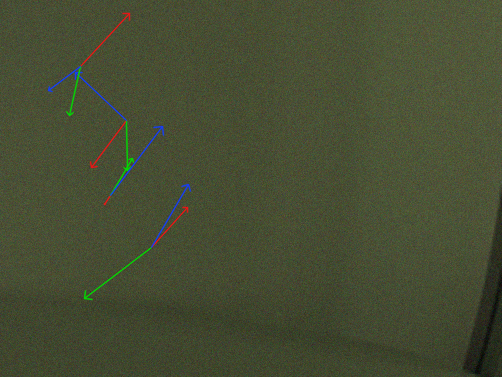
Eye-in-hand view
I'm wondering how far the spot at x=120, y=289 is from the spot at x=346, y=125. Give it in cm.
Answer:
42.3 cm.
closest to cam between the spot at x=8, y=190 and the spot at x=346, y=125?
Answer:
The spot at x=8, y=190.
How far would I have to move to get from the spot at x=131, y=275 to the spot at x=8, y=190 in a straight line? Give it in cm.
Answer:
21.7 cm.
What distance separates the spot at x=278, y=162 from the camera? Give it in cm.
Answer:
83.1 cm.
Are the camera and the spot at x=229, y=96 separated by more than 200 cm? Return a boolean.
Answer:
False
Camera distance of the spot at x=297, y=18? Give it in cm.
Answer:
81.7 cm.
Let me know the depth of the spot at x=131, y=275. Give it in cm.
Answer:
78.9 cm.
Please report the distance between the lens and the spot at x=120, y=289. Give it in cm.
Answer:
78.7 cm.
